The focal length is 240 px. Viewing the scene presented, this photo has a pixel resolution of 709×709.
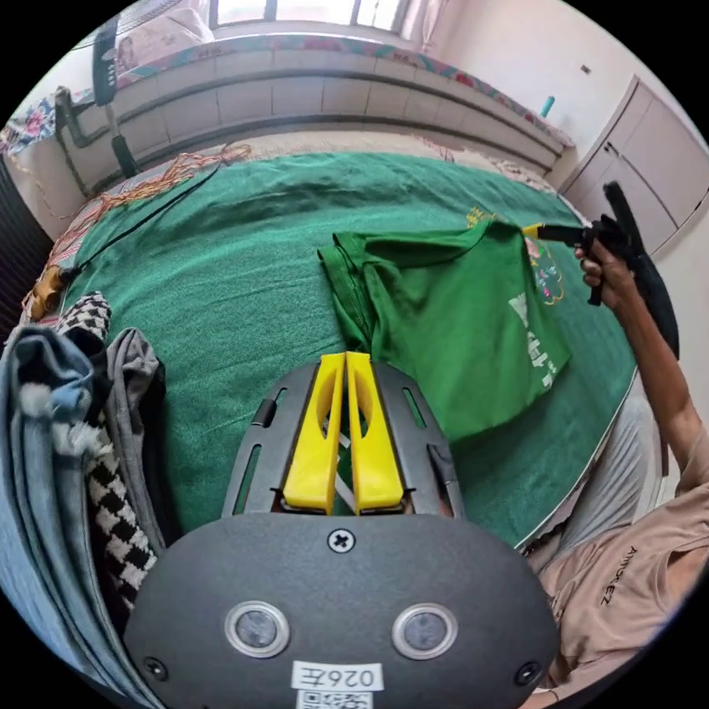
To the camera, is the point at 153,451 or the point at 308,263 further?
the point at 308,263

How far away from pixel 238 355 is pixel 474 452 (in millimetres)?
396

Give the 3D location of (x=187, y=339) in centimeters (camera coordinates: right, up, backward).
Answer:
(-27.1, 2.7, -32.6)

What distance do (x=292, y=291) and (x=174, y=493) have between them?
14.47 inches

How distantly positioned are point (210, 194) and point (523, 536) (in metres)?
0.985

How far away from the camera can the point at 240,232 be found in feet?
1.442

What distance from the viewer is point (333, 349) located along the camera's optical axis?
357mm

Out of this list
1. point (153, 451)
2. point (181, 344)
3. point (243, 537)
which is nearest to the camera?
point (243, 537)

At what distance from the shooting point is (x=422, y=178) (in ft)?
1.944

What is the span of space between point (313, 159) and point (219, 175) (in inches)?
10.66

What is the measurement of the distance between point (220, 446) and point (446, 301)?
0.435 metres

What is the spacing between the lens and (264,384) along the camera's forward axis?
322mm

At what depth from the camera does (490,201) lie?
2.146ft

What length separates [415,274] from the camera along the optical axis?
41.1cm

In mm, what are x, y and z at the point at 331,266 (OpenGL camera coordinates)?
(-39, 150, -383)

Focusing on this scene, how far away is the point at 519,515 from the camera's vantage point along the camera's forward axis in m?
0.292

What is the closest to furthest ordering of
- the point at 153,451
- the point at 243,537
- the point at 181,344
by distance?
the point at 243,537, the point at 153,451, the point at 181,344

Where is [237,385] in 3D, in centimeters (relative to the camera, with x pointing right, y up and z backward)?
(-16.9, -4.4, -31.5)

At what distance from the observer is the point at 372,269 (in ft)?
1.215

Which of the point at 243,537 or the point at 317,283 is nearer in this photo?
the point at 243,537

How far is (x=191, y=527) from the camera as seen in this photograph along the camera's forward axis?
221 mm

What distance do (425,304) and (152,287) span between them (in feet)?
1.711

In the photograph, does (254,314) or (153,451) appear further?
(254,314)
